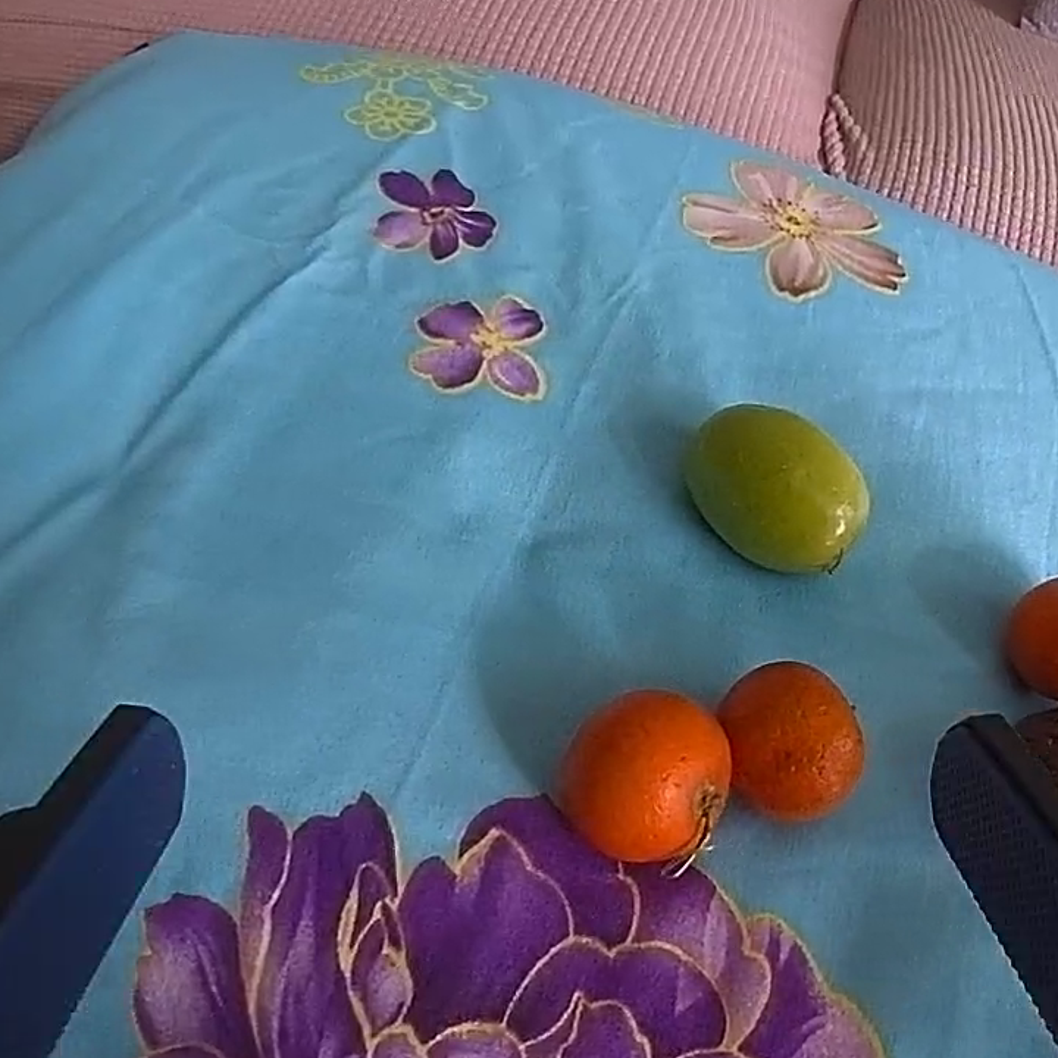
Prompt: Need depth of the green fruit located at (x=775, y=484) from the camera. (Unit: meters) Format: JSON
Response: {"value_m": 0.215}

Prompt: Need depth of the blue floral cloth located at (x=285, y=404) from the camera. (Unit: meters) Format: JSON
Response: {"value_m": 0.234}

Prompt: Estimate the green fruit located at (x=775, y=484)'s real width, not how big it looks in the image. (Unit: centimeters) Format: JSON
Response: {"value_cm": 4.9}

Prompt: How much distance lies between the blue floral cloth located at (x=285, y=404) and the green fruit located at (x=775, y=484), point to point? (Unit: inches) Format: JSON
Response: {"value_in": 5.1}

